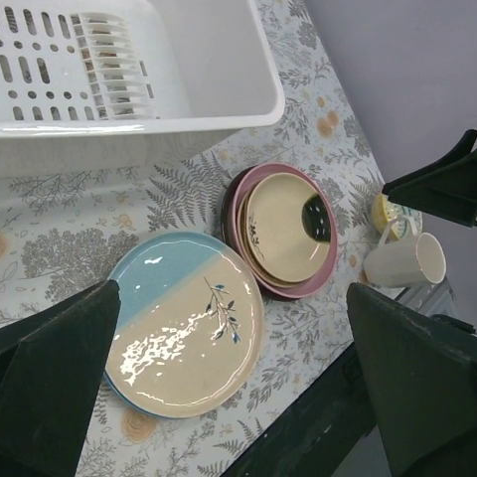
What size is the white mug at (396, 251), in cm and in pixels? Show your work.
Actual span ≈ 11.4 cm
Opposite edges: (370, 253), (442, 249)
Span in the image = sqrt((442 - 370)^2 + (253 - 249)^2) = 72 px
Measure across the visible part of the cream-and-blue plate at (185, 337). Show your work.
Actual span ≈ 20.7 cm
Opposite edges: (179, 418), (190, 232)
Span in the image = sqrt((190 - 179)^2 + (418 - 232)^2) = 186 px
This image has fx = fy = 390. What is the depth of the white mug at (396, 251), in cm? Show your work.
Depth = focal length * actual span / span in the image = 390 * 11.4 / 72 = 61.8 cm
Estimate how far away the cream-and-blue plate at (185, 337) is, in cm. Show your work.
Depth = focal length * actual span / span in the image = 390 * 20.7 / 186 = 43.4 cm
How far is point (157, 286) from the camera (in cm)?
43.7
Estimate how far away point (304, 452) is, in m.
0.536
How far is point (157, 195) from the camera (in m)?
0.494
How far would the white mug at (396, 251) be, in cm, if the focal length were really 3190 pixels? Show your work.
Depth = focal length * actual span / span in the image = 3190 * 11.4 / 72 = 505.1 cm
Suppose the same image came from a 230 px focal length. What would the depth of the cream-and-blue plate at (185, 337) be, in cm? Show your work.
Depth = focal length * actual span / span in the image = 230 * 20.7 / 186 = 25.6 cm
